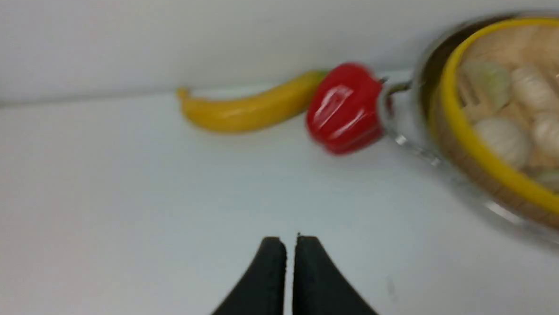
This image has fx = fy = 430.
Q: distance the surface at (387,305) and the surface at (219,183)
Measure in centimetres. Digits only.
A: 18.3
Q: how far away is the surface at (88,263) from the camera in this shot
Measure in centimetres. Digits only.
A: 36.1
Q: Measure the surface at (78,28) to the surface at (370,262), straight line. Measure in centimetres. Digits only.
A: 33.8
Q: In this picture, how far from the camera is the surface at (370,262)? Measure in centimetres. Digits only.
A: 35.4
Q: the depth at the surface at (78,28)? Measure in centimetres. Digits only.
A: 40.3
